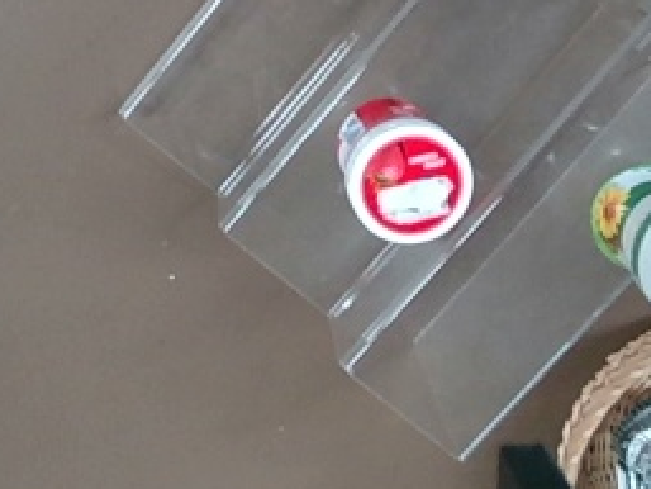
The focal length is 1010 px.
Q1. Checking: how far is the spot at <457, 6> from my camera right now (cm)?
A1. It's about 58.8 centimetres away.

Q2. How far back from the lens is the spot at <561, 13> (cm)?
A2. 59.7 centimetres, roughly.

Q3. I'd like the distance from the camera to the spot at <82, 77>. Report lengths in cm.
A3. Estimated at 59.1 centimetres.

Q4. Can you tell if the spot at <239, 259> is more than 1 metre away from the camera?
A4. no

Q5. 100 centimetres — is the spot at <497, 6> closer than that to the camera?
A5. yes

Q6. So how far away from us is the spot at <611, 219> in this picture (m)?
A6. About 0.457 metres.

